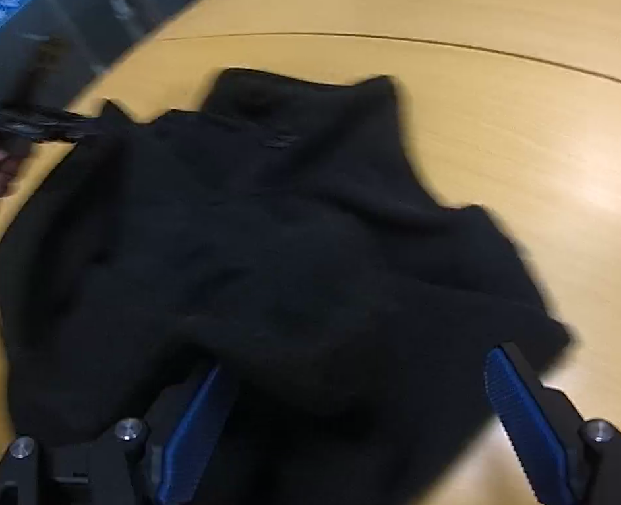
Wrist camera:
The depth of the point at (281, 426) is 0.173 metres.
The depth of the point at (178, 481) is 0.070 metres.
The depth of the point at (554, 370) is 0.155 metres.
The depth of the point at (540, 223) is 0.198 metres.
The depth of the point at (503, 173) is 0.225 metres.
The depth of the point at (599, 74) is 0.245 metres.
